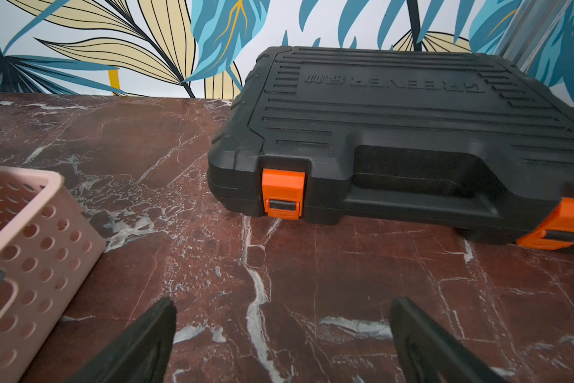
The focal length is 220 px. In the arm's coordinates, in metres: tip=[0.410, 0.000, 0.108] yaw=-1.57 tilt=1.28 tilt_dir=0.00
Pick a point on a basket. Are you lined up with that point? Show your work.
Basket: pixel (45, 246)
Where the gripper would land if lowered vertically: (283, 359)
Offset right in the image ≈ -0.165 m
Offset up in the image ≈ 0.048 m
Image right, in the arm's axes = (cos(yaw), sin(yaw)) = (cos(-1.57), sin(-1.57)) = (0.001, -1.000)
Image up, in the arm's axes = (-sin(yaw), cos(yaw)) = (1.000, 0.001)
Move = offset right × image right + offset up × image up = -0.165 × (0.001, -1.000) + 0.048 × (1.000, 0.001) = (0.048, 0.165) m
Goal = tip + move = (0.410, 0.000) + (0.048, 0.165) = (0.458, 0.165) m
Length of the move = √(0.048² + 0.165²) = 0.172 m
Lined up (within 0.02 m)? 0.172 ≥ 0.02, so no
